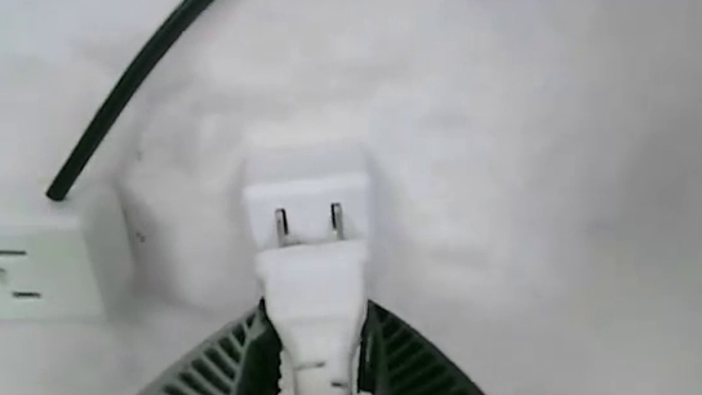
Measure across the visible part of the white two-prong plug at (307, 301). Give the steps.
True size ≈ 2.0 cm
Edges: (266, 305), (365, 296)
Size in the image = √((365 − 266)² + (305 − 296)²) = 99 px
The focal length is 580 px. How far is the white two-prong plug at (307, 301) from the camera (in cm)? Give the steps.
Distance from the camera = focal length × true size / size in the image = 580 × 2.0 / 99 = 11.7 cm
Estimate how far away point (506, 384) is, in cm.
15.9
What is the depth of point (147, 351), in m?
0.16
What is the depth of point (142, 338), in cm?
15.6
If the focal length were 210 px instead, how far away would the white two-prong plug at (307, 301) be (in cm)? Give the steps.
Distance from the camera = focal length × true size / size in the image = 210 × 2.0 / 99 = 4.2 cm
